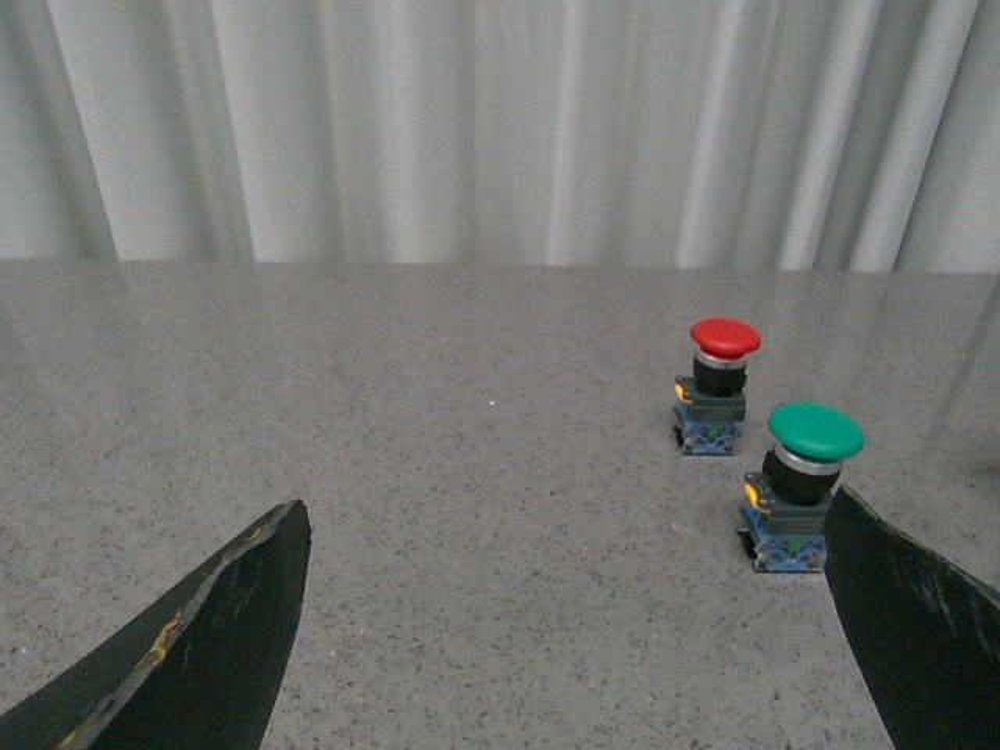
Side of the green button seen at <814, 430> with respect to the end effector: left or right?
Right
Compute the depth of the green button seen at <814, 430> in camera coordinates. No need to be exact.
10 inches
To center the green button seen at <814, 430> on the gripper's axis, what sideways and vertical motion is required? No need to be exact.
Right by 5 inches, then down by 3 inches
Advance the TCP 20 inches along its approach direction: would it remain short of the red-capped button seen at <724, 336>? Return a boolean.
False
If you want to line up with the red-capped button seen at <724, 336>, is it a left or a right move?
Right
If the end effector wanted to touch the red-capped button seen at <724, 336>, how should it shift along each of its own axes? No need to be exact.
Right by 5 inches, then down by 3 inches, then forward by 9 inches
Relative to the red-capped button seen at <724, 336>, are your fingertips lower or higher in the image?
Lower
